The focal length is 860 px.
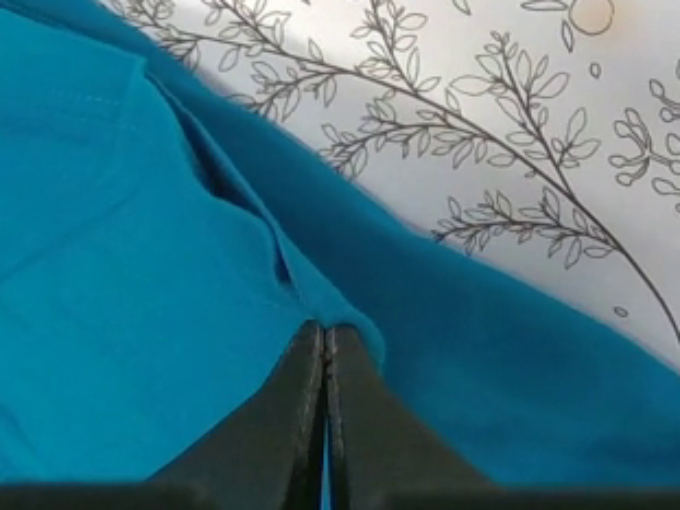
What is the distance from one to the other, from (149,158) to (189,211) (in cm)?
1.6

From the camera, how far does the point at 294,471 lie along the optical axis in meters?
0.084

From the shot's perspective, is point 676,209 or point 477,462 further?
point 477,462

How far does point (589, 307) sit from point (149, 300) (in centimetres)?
10.7

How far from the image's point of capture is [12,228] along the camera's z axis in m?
0.226

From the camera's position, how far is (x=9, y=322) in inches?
9.17

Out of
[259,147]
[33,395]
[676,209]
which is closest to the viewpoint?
[676,209]

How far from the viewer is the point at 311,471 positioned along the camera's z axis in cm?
8.4

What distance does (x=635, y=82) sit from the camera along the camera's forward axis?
0.586 feet

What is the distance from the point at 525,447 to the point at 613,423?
0.069ft

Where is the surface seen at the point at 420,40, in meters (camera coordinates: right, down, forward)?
(0.018, -0.048, 0.191)

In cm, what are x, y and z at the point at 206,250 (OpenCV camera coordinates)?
(-3.3, -0.1, 21.2)

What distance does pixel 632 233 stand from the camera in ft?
0.609

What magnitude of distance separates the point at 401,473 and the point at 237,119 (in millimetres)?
135

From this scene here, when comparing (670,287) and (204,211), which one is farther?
(204,211)

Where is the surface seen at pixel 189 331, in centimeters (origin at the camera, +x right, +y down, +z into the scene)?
(-3.8, 1.9, 21.8)

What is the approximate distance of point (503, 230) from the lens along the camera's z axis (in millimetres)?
194

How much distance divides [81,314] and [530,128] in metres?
0.124

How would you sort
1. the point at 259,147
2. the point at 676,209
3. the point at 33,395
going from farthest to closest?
the point at 33,395, the point at 259,147, the point at 676,209

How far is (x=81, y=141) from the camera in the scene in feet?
0.708

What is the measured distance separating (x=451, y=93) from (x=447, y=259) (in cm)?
3.7

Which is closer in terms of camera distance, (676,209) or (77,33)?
(676,209)

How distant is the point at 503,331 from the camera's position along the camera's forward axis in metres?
0.194
